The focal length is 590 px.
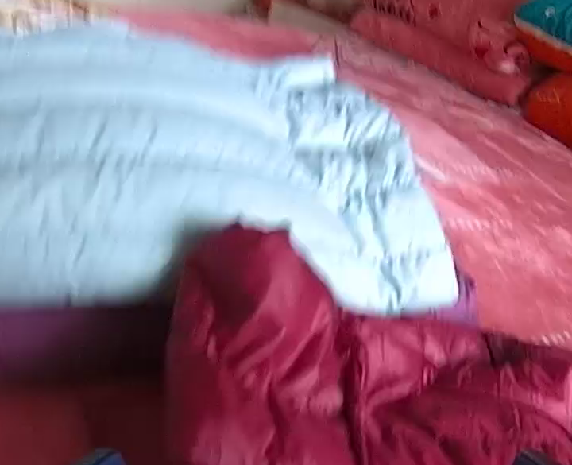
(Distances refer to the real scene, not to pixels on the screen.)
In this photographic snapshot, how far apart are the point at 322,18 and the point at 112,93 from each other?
1761mm

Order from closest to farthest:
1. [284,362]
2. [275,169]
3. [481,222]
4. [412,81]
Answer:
1. [284,362]
2. [275,169]
3. [481,222]
4. [412,81]

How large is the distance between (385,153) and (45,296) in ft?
0.791

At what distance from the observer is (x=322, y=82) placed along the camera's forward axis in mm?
456

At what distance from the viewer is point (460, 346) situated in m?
0.350

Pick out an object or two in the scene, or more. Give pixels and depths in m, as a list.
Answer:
- light blue padded coat [47,174]: 0.251 m
- crimson padded jacket [404,428]: 0.265 m

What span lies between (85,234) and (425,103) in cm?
97.5

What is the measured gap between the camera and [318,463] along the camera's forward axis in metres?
0.226

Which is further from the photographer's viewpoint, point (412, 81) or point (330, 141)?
point (412, 81)

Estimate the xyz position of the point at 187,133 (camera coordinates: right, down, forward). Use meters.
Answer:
(-0.051, -0.052, 0.302)

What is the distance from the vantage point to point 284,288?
25.7cm

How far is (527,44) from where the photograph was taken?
1261 millimetres

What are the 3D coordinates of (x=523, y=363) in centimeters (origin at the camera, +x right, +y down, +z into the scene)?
(14.7, 7.8, 34.2)

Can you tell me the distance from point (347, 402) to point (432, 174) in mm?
542

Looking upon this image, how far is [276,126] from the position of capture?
37.2cm

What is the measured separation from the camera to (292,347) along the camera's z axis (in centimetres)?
25.4

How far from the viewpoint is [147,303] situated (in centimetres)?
28.6

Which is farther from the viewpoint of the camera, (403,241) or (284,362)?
(403,241)
